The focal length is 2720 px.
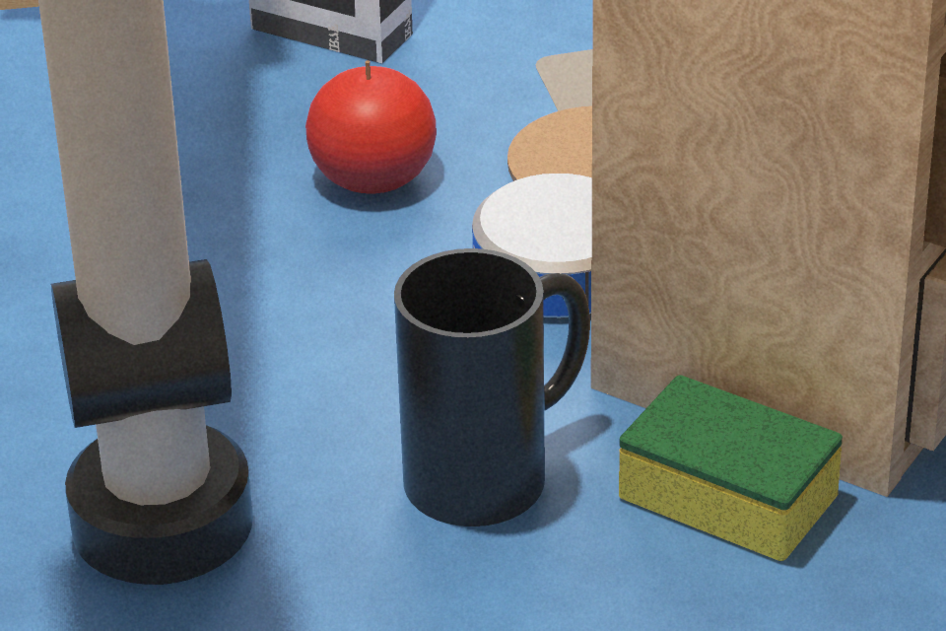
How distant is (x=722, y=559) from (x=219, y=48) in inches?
20.04

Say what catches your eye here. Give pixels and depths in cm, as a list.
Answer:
- sponge (729, 466): 119.8 cm

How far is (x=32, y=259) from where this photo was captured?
55.02 inches

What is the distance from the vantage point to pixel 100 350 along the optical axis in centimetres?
113.1

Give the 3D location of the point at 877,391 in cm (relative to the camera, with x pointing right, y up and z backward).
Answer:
(17.9, -3.4, -120.4)

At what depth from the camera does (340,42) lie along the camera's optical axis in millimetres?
1547

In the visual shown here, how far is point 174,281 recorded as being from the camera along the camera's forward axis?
1.12 metres

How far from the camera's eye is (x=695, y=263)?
1.22 metres

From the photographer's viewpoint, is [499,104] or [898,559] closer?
[898,559]

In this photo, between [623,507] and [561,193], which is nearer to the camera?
[623,507]

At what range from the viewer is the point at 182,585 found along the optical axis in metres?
1.20

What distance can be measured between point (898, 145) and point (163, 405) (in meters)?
0.33

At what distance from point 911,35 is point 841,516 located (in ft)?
0.80

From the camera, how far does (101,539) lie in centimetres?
118.7

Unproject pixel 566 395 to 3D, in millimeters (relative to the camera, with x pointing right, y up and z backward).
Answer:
(44, -38, -1299)

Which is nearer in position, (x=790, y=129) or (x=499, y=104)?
(x=790, y=129)

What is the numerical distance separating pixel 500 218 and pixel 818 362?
0.694 ft

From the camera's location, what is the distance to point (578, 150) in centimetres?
145.9
